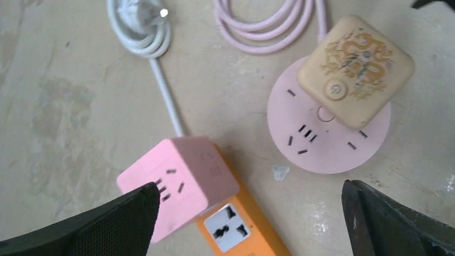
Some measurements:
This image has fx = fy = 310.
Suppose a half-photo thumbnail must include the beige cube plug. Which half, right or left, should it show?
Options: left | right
right
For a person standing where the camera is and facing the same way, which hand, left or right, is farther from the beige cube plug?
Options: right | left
left
